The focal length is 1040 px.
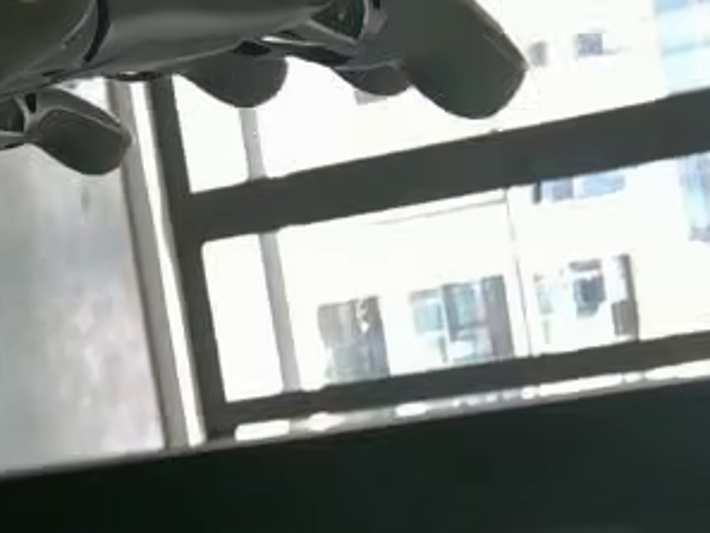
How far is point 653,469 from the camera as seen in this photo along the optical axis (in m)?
0.363

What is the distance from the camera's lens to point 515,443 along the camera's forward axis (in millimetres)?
370

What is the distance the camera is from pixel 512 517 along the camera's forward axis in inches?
14.43

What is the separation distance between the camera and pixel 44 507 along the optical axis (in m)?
0.389

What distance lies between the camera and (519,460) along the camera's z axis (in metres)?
0.369

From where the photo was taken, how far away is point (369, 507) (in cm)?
37.3

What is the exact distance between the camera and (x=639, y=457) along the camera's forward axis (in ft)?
1.194

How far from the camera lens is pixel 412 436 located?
375 millimetres
